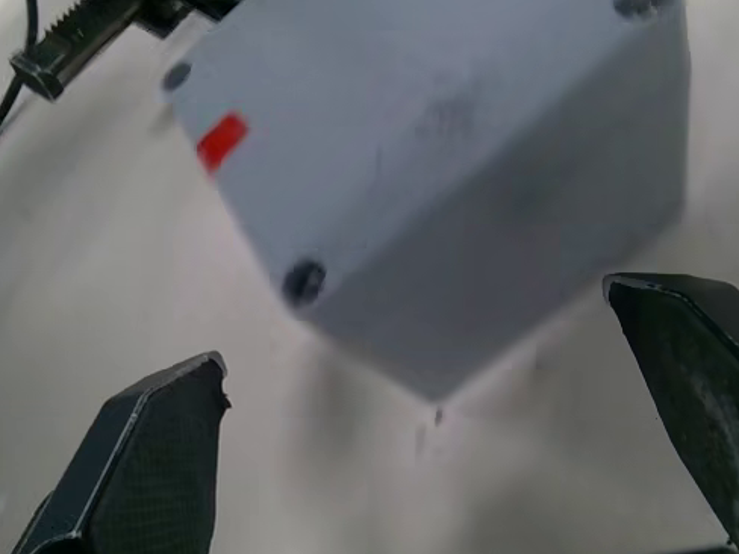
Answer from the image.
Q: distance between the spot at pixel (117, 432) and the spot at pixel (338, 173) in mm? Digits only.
48
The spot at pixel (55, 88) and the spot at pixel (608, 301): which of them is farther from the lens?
spot at pixel (55, 88)
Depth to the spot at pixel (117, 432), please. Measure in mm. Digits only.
72
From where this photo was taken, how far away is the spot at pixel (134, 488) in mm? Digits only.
69
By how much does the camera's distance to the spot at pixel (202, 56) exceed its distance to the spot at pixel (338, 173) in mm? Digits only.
31
